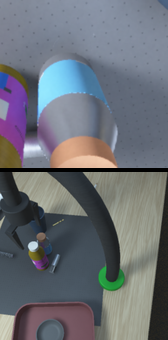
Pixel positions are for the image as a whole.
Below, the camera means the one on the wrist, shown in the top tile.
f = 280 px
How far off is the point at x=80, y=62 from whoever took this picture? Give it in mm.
194 mm
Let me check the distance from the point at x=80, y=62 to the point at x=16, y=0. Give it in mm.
61 mm
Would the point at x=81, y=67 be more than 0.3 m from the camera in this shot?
no
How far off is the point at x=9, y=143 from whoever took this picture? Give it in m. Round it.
0.13 m
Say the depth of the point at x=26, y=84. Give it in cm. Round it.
21 cm
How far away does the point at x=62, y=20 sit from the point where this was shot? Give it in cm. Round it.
20 cm
